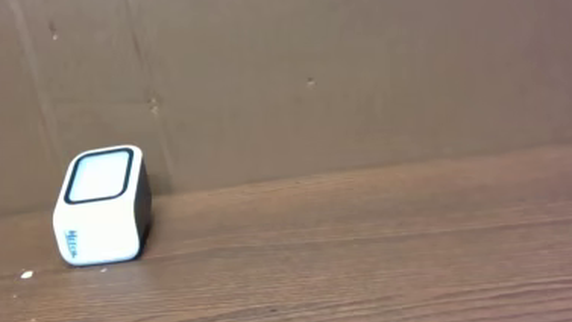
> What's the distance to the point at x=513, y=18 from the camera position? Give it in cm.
59.4 centimeters
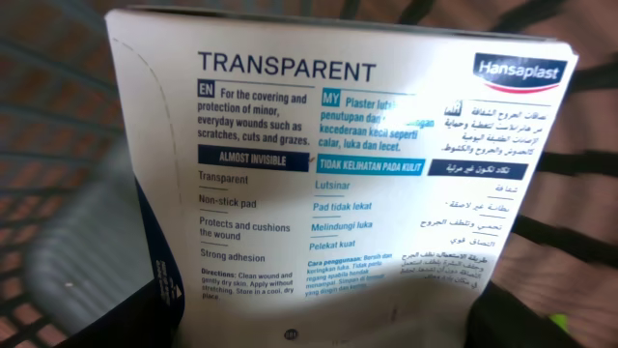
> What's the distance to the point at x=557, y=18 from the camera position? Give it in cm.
31.3 centimeters
